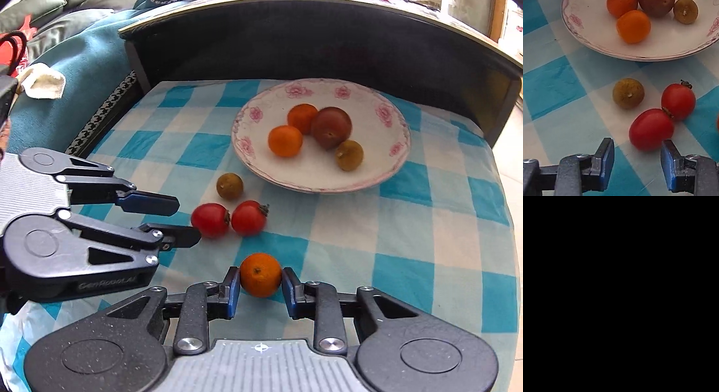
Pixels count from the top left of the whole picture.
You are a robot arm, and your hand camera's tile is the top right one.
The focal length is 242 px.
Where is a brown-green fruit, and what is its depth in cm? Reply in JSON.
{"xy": [628, 93], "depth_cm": 19.4}
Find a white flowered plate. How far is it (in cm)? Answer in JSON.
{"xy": [577, 22], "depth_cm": 23.9}
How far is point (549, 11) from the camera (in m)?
0.273
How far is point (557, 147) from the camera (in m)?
0.187
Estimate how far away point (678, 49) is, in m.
0.233
